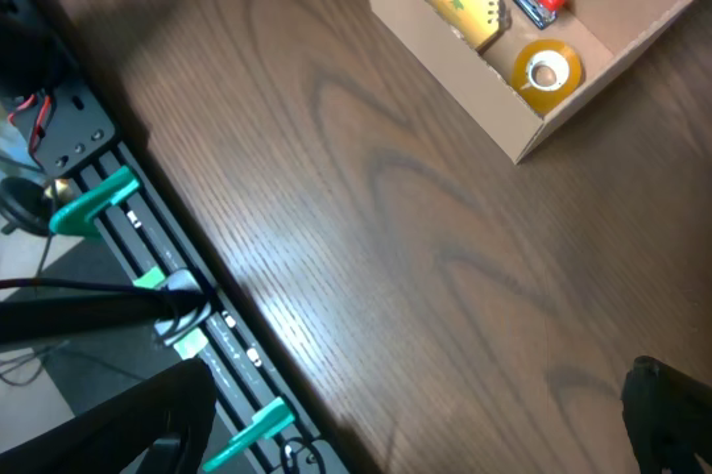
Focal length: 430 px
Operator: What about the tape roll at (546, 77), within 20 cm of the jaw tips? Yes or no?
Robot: no
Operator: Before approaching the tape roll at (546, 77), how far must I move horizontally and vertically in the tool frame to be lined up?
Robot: 11.2 cm to the right and 4.3 cm up
